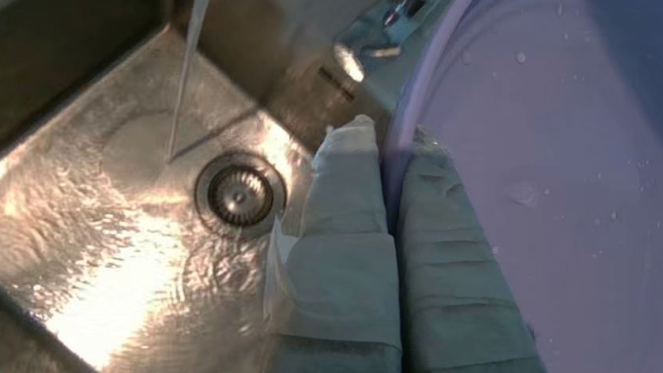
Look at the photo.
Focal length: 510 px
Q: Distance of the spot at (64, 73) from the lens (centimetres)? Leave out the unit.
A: 58.3
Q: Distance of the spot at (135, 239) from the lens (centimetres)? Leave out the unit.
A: 63.0
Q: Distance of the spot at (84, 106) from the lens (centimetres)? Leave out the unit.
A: 64.2
